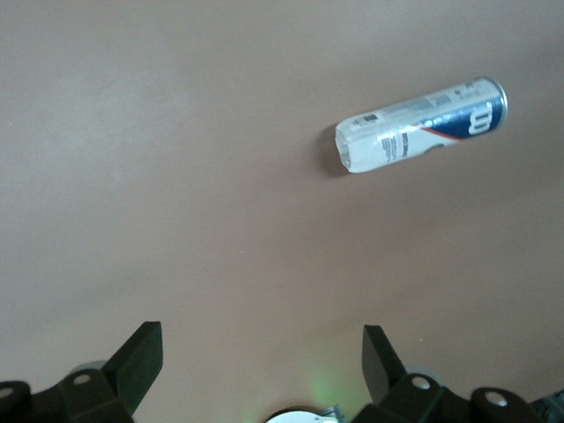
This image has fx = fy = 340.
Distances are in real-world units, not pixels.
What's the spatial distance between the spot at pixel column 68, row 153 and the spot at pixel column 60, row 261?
164 millimeters
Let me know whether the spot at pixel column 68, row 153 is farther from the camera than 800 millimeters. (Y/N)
N
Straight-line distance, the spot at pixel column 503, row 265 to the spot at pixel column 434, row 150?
I'd say 270 millimeters.
